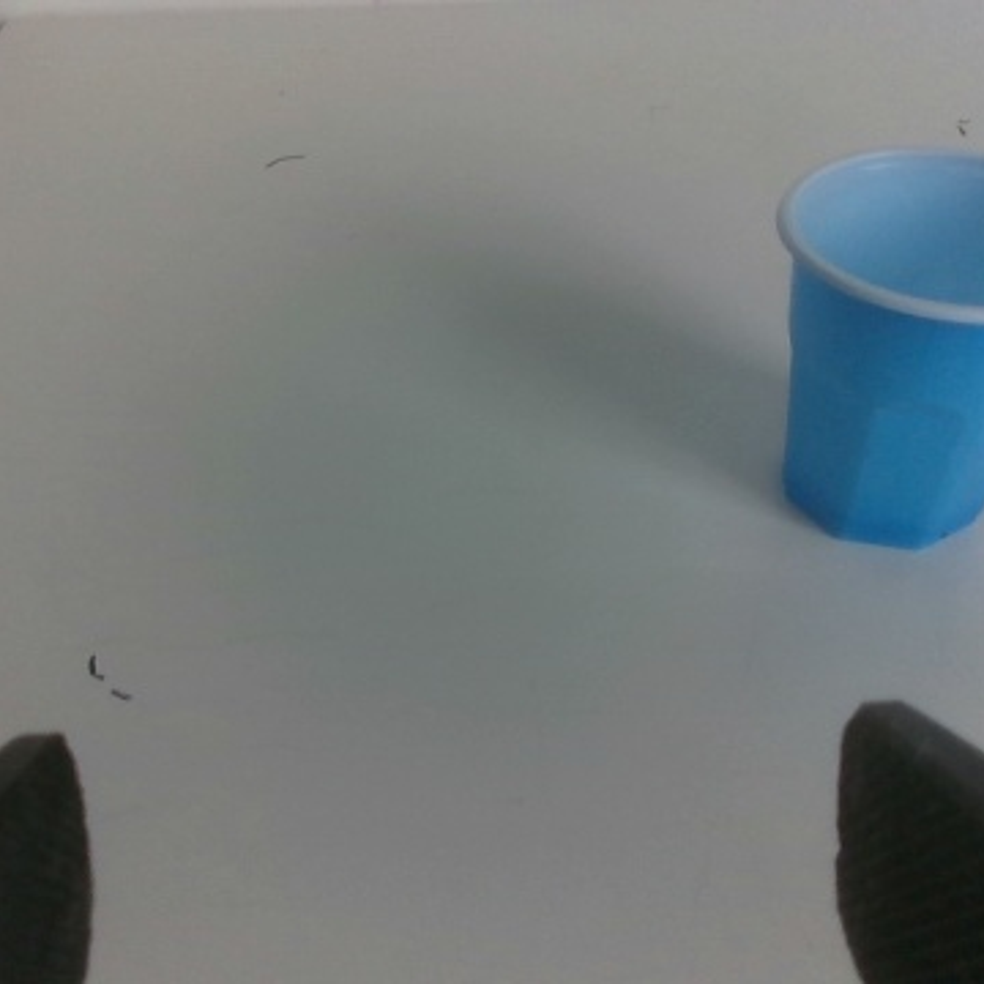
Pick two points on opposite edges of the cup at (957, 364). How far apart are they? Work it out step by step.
Physical size ≈ 9.2 cm
Endpoints: (953, 152), (961, 530)
Size in the image = √((961 - 953)² + (530 - 152)²) = 378 px
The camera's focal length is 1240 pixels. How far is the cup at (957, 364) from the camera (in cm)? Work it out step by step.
Depth = focal length × physical size / size in the image = 1240 × 9.2 / 378 = 30.2 cm
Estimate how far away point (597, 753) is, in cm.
27.0
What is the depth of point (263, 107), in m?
0.523
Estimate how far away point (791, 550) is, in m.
0.314
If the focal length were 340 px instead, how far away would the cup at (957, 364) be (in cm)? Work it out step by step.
Depth = focal length × physical size / size in the image = 340 × 9.2 / 378 = 8.3 cm
